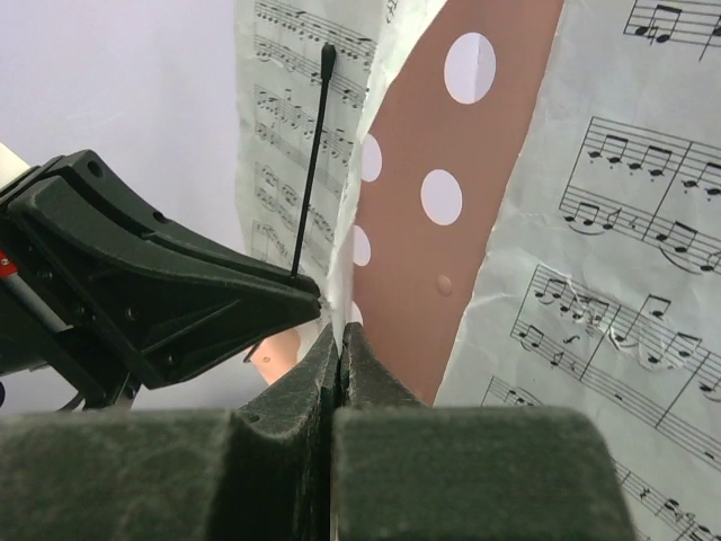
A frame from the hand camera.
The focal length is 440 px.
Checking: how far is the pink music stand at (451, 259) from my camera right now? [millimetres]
160 mm

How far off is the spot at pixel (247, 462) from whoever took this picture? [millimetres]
39 mm

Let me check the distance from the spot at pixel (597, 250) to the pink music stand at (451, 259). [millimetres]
52 mm

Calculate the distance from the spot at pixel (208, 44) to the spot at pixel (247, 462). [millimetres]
560 mm

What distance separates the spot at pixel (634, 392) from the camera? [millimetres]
119 mm

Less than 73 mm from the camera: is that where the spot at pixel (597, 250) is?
nope

